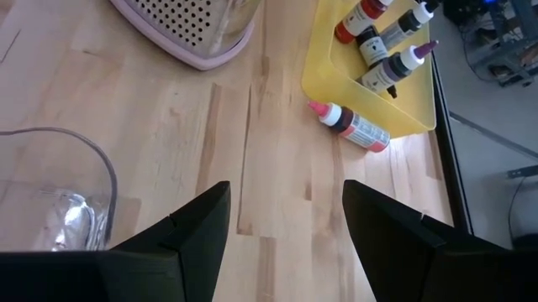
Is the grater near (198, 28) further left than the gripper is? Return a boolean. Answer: True
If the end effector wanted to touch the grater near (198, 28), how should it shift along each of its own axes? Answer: 7.2 cm left; 7.0 cm up; 17.2 cm forward
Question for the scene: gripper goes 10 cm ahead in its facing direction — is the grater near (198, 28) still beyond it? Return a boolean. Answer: True
